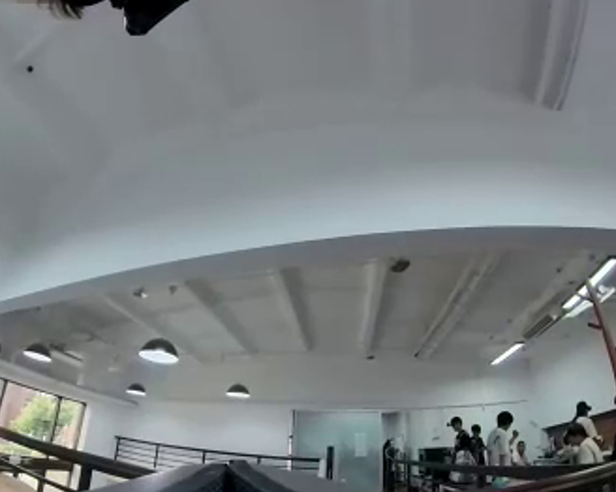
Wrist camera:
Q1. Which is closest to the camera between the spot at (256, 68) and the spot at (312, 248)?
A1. The spot at (312, 248).

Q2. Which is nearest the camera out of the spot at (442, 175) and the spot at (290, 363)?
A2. The spot at (442, 175).

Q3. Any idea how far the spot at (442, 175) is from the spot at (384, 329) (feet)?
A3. 13.7ft.

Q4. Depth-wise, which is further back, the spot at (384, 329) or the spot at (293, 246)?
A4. The spot at (384, 329).

